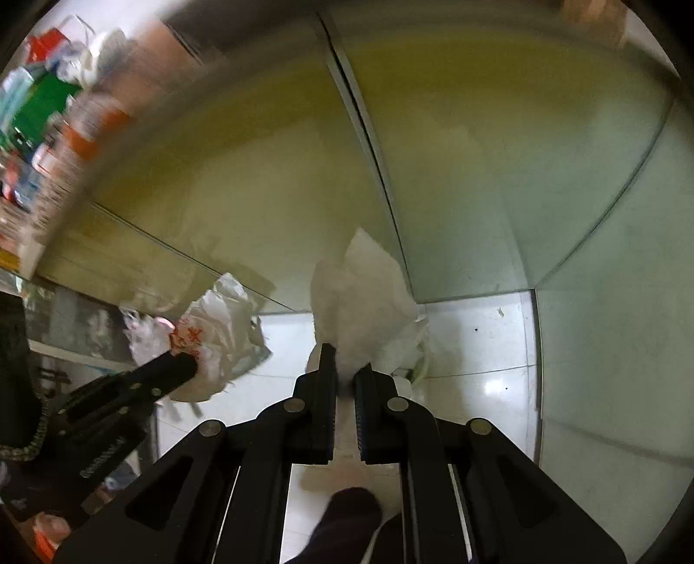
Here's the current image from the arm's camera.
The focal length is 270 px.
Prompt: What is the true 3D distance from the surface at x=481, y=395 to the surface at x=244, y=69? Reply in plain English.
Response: The surface at x=481, y=395 and the surface at x=244, y=69 sit about 771 mm from each other.

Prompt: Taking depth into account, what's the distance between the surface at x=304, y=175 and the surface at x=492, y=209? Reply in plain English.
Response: The distance from the surface at x=304, y=175 to the surface at x=492, y=209 is 214 mm.

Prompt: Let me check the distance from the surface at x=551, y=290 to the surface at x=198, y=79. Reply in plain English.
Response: The direct distance between the surface at x=551, y=290 and the surface at x=198, y=79 works out to 661 mm.

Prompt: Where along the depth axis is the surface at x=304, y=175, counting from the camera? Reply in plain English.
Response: The camera sees the surface at x=304, y=175 at a depth of 227 mm.

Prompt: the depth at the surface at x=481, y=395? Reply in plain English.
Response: The camera sees the surface at x=481, y=395 at a depth of 593 mm.

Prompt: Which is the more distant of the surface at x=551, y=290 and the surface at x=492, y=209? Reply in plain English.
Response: Of the two, the surface at x=551, y=290 and the surface at x=492, y=209, the farther is the surface at x=551, y=290.

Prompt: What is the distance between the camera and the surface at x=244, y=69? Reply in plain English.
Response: The camera sees the surface at x=244, y=69 at a depth of 115 mm.

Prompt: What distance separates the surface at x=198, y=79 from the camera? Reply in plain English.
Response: The distance from the camera to the surface at x=198, y=79 is 107 mm.

